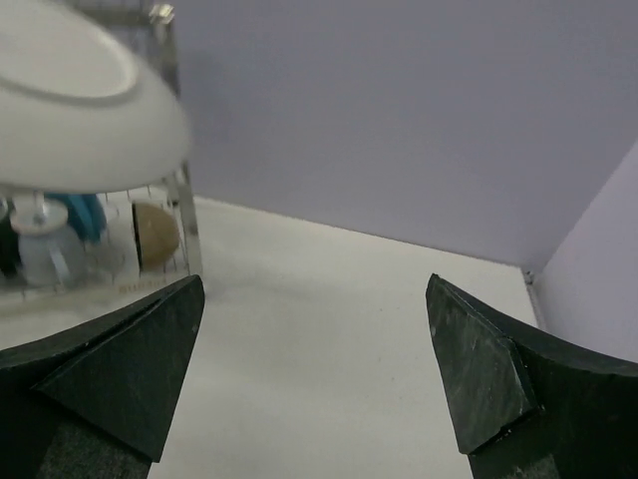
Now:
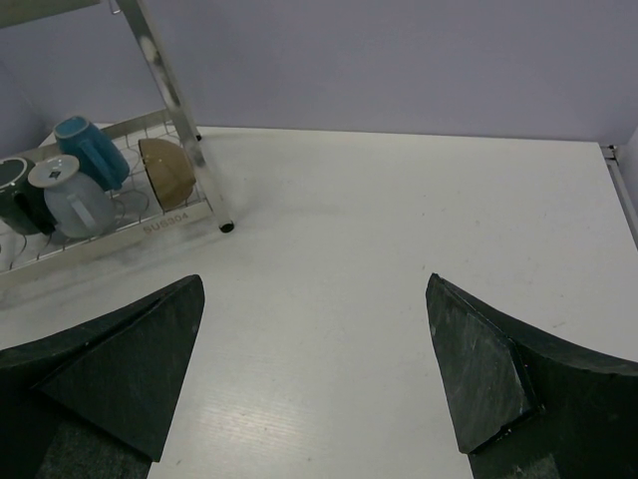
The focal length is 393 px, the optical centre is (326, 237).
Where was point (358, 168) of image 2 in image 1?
[326, 258]
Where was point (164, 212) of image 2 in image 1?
[140, 274]
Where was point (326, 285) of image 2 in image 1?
[292, 367]
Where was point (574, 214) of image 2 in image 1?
hidden
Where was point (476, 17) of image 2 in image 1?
[440, 156]
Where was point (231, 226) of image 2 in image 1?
hidden
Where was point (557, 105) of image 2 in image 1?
[493, 233]
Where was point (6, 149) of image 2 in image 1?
out of view
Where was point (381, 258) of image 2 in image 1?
[344, 346]
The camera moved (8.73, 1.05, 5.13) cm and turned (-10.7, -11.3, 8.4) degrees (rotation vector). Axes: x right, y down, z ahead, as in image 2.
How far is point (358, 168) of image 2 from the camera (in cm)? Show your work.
In image 1: (326, 258)
Lens distortion: small
Without the rotation = (326, 258) rotated by (10.7, 11.3, -8.4) degrees = (402, 178)
Disparity in x = 402 - 358 = 44 px
Pixels from centre = 402 - 326 = 76 px
Depth = (focal length × move right - pixels from centre × move ahead) / disparity = (393 × 8.73 - 76 × 5.13) / 44 = (3430.89 - 389.88) / 44 = 3041.01 / 44 = 69.1 cm
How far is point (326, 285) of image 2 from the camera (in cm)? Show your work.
In image 1: (292, 367)
Lens distortion: small
Without the rotation = (292, 367) rotated by (10.7, 11.3, -8.4) degrees = (383, 288)
Disparity in x = 383 - 326 = 57 px
Pixels from centre = 383 - 326 = 57 px
Depth = (focal length × move right - pixels from centre × move ahead) / disparity = (393 × 8.73 - 57 × 5.13) / 57 = (3430.89 - 292.41) / 57 = 3138.48 / 57 = 55.1 cm
